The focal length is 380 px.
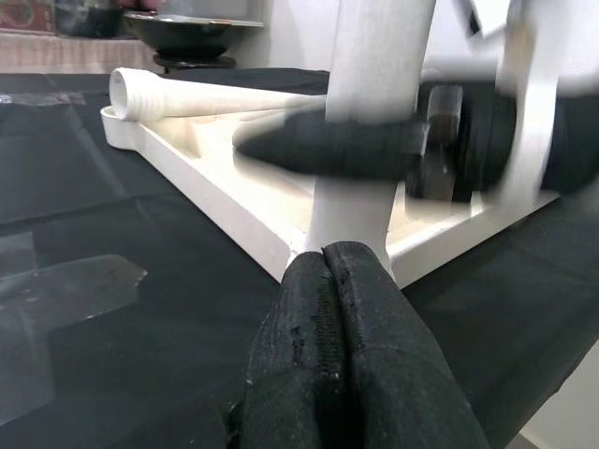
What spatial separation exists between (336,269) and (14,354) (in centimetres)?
17.6

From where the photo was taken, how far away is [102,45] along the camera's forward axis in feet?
3.96

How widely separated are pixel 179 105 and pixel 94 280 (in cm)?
23.9

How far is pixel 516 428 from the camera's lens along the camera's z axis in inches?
7.66

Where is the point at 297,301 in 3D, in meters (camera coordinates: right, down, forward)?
(-0.001, 0.014, 0.070)

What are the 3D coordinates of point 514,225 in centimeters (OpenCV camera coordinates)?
(19.5, 0.2, 35.0)

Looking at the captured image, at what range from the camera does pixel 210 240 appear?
27.0 cm

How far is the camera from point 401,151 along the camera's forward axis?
0.449ft

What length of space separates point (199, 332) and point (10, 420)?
80 mm

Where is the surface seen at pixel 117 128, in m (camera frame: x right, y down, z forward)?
(-0.193, -0.098, 0.391)

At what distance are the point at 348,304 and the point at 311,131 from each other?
0.09 m

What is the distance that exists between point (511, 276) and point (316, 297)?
0.26m

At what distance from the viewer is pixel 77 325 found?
0.19 meters

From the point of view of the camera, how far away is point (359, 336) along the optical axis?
62mm

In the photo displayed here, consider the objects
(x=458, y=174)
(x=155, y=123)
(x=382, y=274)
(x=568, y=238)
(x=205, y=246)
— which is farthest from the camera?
(x=155, y=123)

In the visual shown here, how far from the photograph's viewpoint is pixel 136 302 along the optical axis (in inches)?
8.24

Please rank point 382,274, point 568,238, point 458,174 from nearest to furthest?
point 382,274 → point 458,174 → point 568,238

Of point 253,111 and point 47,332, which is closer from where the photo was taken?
point 47,332

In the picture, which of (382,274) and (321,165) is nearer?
(382,274)

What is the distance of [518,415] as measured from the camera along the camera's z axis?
0.639 feet

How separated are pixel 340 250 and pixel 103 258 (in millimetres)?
205

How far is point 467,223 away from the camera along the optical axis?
27.0cm

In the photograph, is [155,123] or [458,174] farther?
[155,123]
